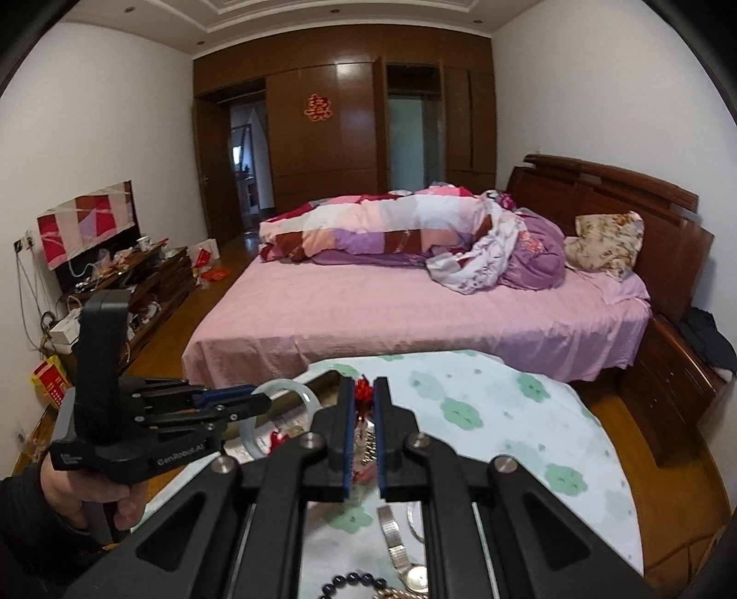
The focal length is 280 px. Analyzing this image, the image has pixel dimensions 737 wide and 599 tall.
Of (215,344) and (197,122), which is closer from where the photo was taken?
(215,344)

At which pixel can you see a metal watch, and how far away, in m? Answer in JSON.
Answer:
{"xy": [396, 544], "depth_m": 0.216}

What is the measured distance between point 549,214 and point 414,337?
1.70 m

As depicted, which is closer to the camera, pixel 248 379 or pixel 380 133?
pixel 248 379

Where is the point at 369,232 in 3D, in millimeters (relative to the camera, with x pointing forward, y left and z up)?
(1135, -43, 340)

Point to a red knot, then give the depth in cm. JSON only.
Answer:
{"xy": [364, 392], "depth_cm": 11.6}

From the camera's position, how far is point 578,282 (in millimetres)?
1004

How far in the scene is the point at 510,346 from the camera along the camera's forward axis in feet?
2.62

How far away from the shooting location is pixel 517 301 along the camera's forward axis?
91.0 centimetres

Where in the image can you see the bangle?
(295, 390)

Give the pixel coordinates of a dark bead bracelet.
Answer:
[355,579]

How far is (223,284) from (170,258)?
0.56m

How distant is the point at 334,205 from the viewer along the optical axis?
1.26 m

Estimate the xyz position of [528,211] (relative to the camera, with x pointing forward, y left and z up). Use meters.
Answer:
(1.619, -1.180, 0.722)

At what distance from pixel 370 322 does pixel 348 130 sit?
8.776ft

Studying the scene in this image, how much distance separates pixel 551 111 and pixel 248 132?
13.061 ft

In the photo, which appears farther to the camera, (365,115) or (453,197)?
(365,115)

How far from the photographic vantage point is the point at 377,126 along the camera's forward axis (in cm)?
255.1

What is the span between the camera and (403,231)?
108.2cm

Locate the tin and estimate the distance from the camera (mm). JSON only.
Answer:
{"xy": [323, 380], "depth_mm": 393}

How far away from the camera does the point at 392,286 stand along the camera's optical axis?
1028mm

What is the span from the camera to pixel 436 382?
0.41 metres
